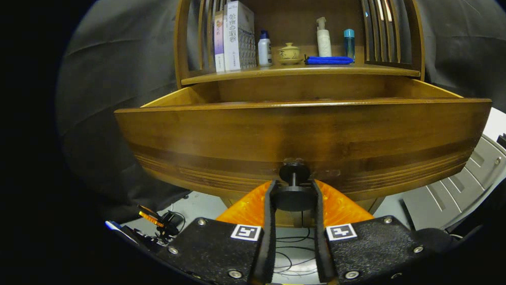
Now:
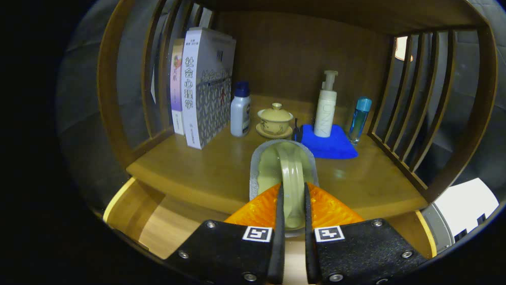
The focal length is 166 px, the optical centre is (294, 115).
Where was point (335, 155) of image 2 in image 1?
[336, 61]
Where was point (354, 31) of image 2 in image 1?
out of view
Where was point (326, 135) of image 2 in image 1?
[328, 55]
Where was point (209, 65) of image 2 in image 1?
[243, 20]
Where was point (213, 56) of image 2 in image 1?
[244, 17]
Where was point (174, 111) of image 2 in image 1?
[217, 55]
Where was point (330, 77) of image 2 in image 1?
[321, 22]
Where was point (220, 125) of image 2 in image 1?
[251, 62]
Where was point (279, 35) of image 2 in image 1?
[281, 7]
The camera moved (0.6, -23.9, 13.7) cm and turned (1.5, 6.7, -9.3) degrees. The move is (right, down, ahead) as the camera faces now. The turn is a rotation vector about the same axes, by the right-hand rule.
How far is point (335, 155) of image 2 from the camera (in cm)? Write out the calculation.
Match in image 1: (336, 61)
Lens distortion: too large to triangulate
Estimated depth ≈ 32.6 cm
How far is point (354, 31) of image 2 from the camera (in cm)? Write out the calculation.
Match in image 1: out of view, so can't triangulate
Estimated depth ≈ 39.0 cm
